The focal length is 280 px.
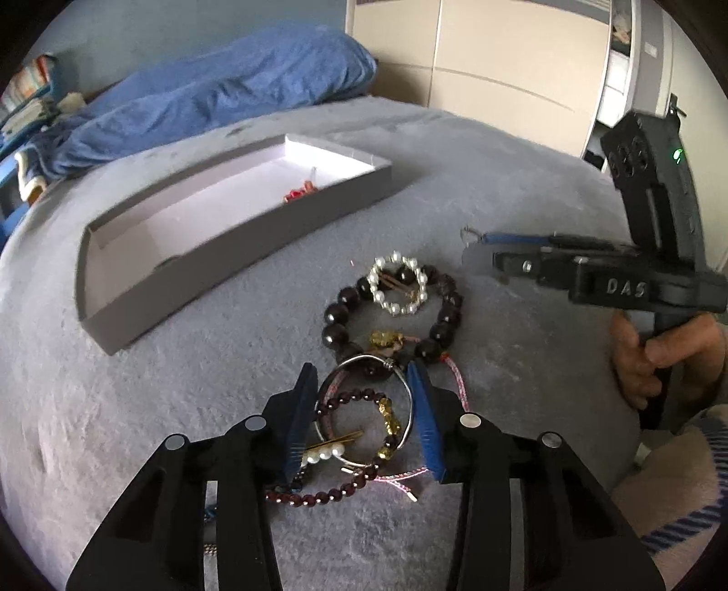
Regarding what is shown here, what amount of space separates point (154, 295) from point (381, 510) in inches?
6.66

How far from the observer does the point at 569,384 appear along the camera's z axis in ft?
0.430

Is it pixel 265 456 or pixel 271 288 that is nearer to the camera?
pixel 265 456

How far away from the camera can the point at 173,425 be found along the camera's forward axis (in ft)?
0.356

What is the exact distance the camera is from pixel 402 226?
0.237 meters

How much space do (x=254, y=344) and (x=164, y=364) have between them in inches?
2.38

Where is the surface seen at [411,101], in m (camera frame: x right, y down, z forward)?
(0.284, -1.204, 1.369)

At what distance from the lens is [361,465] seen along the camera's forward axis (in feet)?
0.345

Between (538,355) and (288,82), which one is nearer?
(538,355)

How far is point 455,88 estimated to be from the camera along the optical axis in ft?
3.634

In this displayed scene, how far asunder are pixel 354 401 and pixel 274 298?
3.31 inches

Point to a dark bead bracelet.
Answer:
(335, 314)

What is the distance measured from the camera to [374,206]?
0.261 metres

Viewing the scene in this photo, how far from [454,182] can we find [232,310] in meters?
0.295

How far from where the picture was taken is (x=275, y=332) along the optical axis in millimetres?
155

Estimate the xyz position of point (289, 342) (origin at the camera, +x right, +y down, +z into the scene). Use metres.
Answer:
(-0.042, 0.023, 0.150)

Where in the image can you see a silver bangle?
[410,400]

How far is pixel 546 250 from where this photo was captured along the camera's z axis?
0.119 meters

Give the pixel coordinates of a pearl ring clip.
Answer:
[398,284]

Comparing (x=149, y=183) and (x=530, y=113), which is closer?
(x=149, y=183)

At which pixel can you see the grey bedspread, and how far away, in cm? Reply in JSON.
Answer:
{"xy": [137, 409], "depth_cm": 11.0}

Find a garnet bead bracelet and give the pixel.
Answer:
(351,394)

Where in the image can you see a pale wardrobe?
(501, 55)
